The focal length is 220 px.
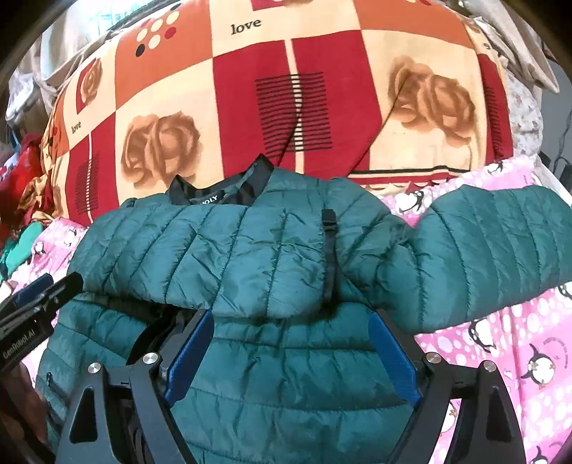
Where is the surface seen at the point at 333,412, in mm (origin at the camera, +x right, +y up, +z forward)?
(32, -113, 124)

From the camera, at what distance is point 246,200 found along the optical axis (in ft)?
0.96

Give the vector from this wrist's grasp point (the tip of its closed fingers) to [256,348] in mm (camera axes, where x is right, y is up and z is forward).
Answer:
(-27, -42, 38)

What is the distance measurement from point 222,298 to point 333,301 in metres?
0.10

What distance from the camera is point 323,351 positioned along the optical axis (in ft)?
0.53

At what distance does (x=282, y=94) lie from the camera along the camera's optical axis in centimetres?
27.8

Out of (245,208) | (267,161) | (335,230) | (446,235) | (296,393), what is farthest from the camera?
(267,161)

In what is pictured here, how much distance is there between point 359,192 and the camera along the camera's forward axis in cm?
27.0

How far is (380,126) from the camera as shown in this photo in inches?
11.11

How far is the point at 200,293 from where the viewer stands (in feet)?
0.61

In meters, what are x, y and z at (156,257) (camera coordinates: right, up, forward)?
(-0.138, -0.006, 0.203)

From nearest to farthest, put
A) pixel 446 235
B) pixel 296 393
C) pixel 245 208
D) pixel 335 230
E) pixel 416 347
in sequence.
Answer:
pixel 416 347
pixel 296 393
pixel 446 235
pixel 335 230
pixel 245 208

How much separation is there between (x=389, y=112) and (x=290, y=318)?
1.090 feet

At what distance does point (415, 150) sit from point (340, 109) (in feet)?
0.45

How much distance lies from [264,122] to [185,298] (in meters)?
0.28

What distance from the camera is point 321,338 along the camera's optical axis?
0.557 feet

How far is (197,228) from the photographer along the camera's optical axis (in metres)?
0.24

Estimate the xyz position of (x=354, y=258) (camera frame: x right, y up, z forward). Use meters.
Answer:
(0.065, -0.007, 0.213)

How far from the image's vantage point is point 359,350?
15.7 centimetres

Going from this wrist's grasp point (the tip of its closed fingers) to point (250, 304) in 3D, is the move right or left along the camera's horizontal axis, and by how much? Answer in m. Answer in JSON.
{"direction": "left", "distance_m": 0.034}

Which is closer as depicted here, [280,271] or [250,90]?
[280,271]

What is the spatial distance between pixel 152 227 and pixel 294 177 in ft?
0.66

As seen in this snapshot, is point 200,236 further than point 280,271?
Yes

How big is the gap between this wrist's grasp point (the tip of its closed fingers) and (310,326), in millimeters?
59

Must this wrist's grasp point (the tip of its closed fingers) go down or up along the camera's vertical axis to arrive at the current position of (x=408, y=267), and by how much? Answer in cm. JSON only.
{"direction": "up", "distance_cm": 2.4}

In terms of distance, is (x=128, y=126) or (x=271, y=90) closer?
(x=271, y=90)

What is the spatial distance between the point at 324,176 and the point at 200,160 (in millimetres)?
205
